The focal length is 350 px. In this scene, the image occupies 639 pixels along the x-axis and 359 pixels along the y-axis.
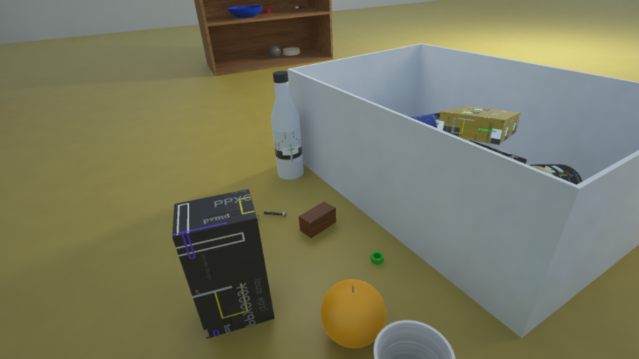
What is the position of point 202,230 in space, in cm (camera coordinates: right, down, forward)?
(-12.5, 5.5, 38.0)

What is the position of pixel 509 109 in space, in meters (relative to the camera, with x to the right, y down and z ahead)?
(0.420, -0.155, 0.783)

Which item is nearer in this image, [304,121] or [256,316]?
[256,316]

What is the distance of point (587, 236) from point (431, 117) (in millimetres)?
478

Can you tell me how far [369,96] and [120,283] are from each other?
0.69m

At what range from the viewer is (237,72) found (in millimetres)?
1665

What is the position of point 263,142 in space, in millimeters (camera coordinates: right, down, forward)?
(-154, -101, 978)

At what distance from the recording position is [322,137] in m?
0.73

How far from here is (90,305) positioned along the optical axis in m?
0.52

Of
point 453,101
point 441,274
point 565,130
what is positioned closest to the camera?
point 441,274

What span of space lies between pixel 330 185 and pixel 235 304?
0.38m

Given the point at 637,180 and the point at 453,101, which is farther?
the point at 453,101

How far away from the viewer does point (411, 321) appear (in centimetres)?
37.1

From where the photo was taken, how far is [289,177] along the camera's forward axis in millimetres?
798

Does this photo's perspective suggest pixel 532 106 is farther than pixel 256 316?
Yes

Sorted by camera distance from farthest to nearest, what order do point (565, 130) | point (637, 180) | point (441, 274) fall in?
1. point (565, 130)
2. point (441, 274)
3. point (637, 180)

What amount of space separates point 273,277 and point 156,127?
784 mm

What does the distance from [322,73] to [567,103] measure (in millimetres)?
498

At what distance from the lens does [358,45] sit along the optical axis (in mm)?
2083

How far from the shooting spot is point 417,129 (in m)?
0.49

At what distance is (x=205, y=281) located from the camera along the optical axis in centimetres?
41.4

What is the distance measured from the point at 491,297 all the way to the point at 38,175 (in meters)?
1.02

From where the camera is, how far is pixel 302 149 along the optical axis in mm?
838
